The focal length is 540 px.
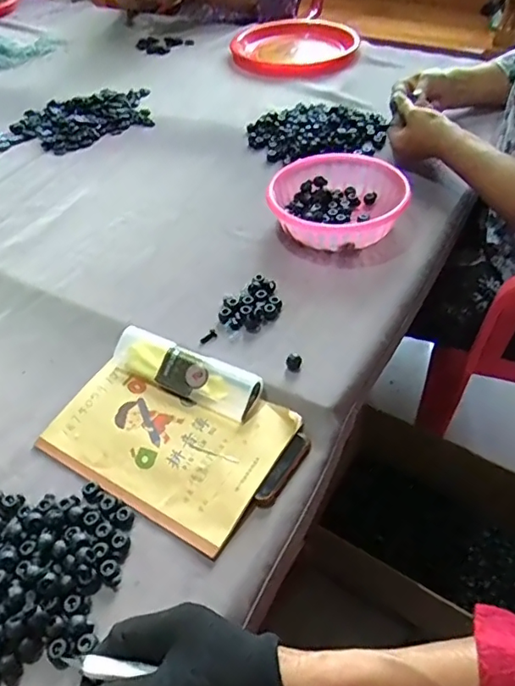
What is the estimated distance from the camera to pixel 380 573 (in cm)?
75.7

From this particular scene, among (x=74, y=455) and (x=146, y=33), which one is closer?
(x=74, y=455)

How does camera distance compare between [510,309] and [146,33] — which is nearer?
[510,309]

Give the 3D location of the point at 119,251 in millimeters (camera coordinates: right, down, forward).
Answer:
(-174, -114, 676)

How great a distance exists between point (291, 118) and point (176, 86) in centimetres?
35.3

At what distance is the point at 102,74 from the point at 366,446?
0.949 meters

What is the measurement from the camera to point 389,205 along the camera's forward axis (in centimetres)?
69.7

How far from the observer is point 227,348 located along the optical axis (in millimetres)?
553

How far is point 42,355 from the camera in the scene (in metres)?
0.576

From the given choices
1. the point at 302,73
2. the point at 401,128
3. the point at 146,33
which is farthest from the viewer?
the point at 146,33

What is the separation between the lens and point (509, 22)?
1.632 metres

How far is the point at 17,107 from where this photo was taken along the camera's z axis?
103.9cm

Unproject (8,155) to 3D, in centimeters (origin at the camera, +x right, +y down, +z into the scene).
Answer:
(-40.7, -30.7, 88.2)

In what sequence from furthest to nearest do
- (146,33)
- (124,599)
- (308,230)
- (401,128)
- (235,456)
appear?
(146,33) > (401,128) > (308,230) > (235,456) > (124,599)

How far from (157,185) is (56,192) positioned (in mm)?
149

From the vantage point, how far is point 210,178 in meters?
0.813

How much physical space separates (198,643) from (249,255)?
0.441m

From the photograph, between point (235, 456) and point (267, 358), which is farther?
point (267, 358)

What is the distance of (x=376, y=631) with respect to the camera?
2.726ft

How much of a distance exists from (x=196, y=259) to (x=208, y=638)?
434 mm

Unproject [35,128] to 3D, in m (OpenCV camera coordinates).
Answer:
(-0.394, -0.381, 0.956)

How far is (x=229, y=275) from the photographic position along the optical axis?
63.0 centimetres

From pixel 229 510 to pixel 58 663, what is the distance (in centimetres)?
15.9
